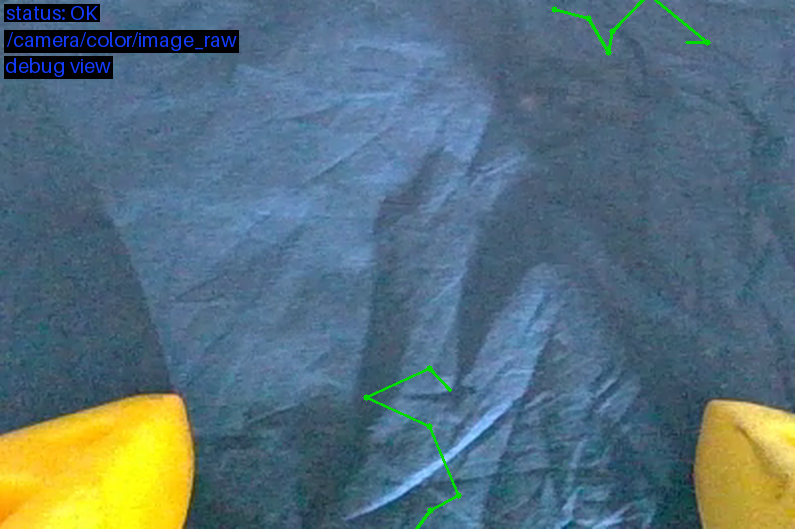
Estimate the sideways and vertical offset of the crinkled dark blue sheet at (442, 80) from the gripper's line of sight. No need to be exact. About 0.00 m left and 0.04 m up.
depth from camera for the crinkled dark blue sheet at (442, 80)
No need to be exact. 0.10 m, roughly.
